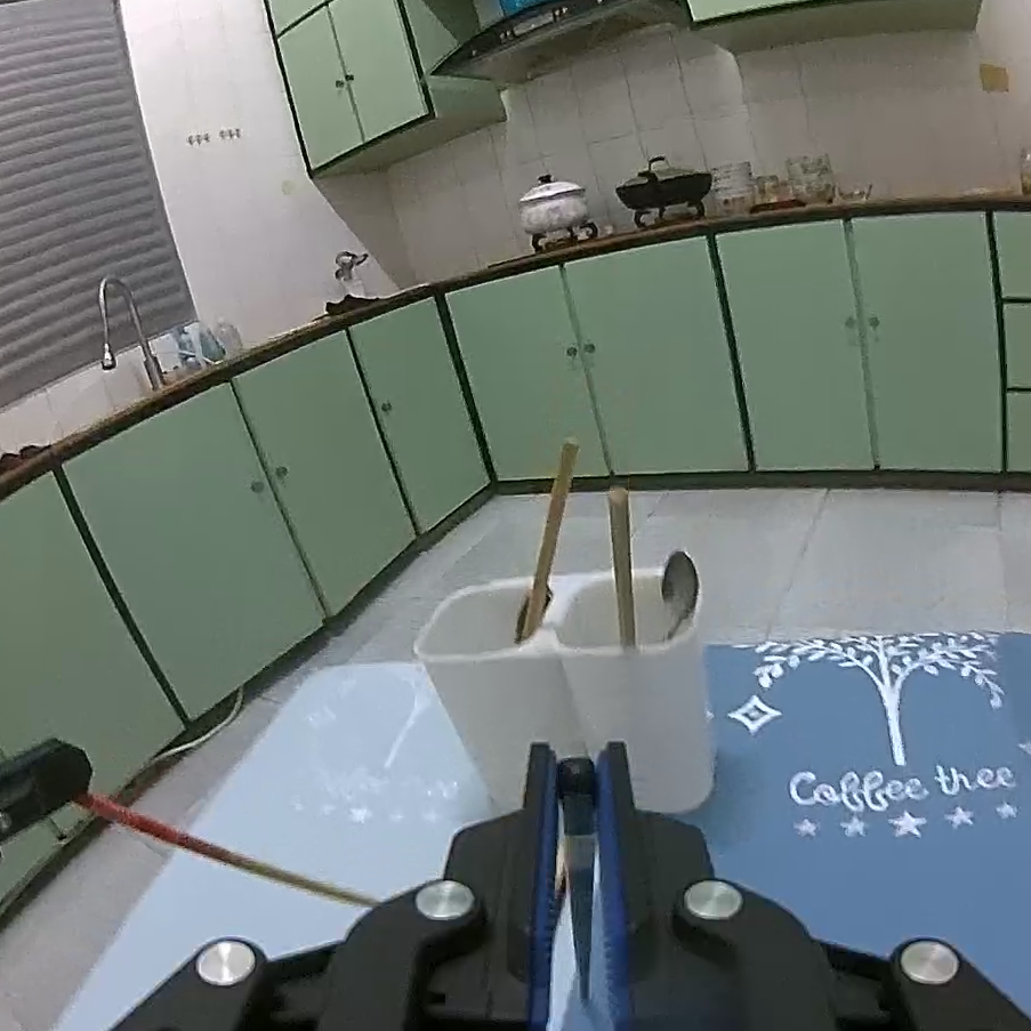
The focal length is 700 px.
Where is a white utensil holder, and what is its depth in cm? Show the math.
Position in the image: (639, 695)
Edges: (572, 700), (705, 686)
Span in pixels = √((705 − 572)² + (700 − 686)²) = 134 px
Physical span ≈ 6.8 cm
Distance from the camera = focal length × physical span ÷ span in pixels = 700 × 6.8 ÷ 134 = 35.5 cm
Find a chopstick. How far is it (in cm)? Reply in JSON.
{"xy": [531, 628], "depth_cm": 35.9}
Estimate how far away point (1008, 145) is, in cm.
147.7
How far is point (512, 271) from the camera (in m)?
1.964
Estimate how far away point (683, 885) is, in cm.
8.5
